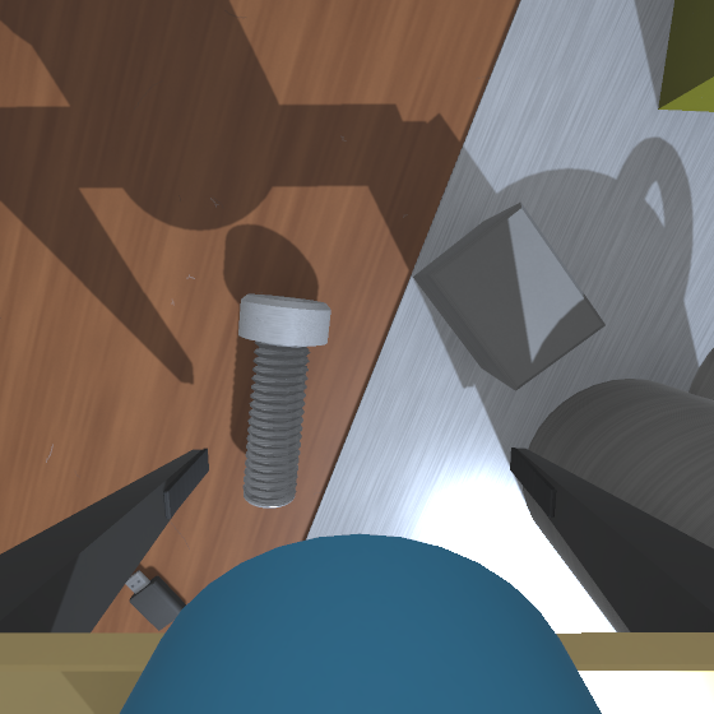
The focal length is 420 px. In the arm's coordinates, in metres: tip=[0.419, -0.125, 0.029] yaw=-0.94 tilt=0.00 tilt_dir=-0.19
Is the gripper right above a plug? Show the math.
Plug: at (154, 599)
Where the gripper would land: (359, 433)
Error right in the image ≈ -0.086 m
Error up in the image ≈ -0.072 m
Image right, in the arm's axes = (cos(yaw), sin(yaw)) = (cos(-0.94), sin(-0.94)) = (0.590, -0.808)
Image up, in the arm's axes = (-sin(yaw), cos(yaw)) = (0.808, 0.590)
Move = error right · image right + error up · image up = -0.086 · (0.590, -0.808) + (-0.072) · (0.808, 0.590) = (-0.109, 0.027) m
Target = tip + move = (0.419, -0.125) + (-0.109, 0.027) = (0.310, -0.098) m
Length of the move = √((-0.109)² + 0.027²) = 0.112 m
Lined up (within 0.02 m)? 0.112 ≥ 0.02, so no
